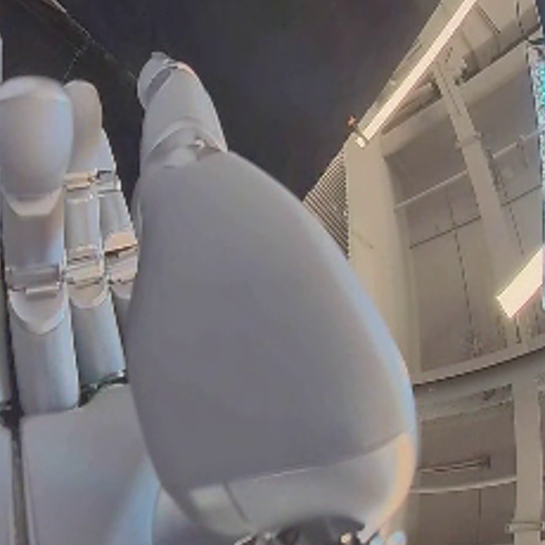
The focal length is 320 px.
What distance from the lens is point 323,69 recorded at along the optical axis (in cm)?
106.5

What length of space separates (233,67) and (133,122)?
1.216ft

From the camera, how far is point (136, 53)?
849 mm

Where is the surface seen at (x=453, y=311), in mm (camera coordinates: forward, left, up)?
(2611, -1550, -318)

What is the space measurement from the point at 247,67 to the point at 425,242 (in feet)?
8.17

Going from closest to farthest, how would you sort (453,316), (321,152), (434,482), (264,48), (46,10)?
1. (46,10)
2. (264,48)
3. (321,152)
4. (434,482)
5. (453,316)

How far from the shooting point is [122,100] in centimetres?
85.5

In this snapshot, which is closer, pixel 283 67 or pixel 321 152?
pixel 283 67

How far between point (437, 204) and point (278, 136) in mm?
2328

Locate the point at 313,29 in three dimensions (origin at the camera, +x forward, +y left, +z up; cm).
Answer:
(97.1, -17.4, 64.9)

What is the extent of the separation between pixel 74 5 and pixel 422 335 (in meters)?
3.00

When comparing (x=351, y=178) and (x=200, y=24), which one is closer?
(x=200, y=24)

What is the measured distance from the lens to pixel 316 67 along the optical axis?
3.457ft

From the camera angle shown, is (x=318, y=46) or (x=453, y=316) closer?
(x=318, y=46)

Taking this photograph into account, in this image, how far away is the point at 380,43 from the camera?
1.06m

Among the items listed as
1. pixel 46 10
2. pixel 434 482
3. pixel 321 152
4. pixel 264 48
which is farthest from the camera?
pixel 434 482

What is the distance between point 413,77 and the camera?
229.2 centimetres

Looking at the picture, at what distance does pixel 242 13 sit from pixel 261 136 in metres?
0.38

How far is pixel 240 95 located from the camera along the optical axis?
40.91 inches

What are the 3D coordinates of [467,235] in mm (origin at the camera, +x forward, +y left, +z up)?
(2670, -1758, 178)

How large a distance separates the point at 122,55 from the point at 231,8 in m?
0.38

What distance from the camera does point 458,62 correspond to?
105.57 inches

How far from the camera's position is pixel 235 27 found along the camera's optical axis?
89.6 centimetres
